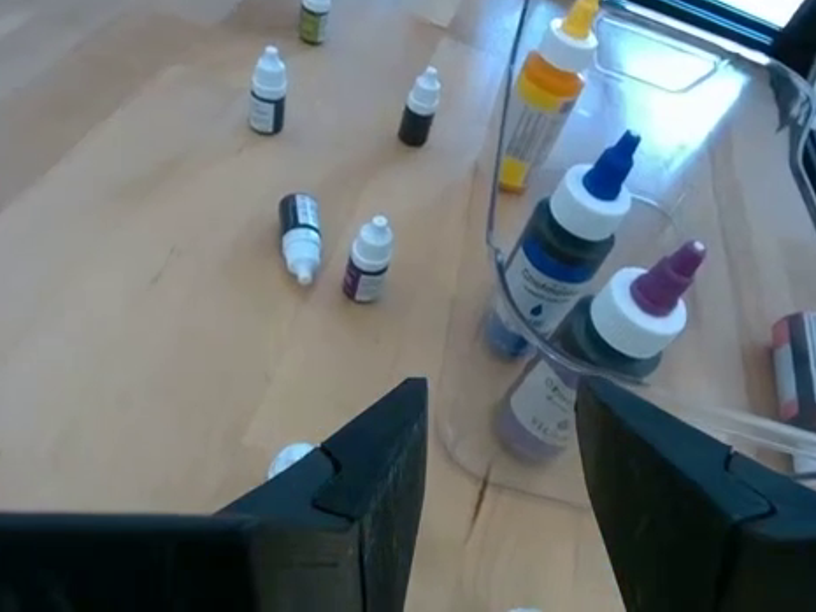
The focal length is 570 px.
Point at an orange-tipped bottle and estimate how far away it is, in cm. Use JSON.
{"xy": [548, 83], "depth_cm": 30.1}
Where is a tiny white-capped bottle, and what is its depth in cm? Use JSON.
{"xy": [369, 260], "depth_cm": 25.3}
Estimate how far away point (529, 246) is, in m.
0.23
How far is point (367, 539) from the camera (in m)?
0.06
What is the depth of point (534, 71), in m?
0.30
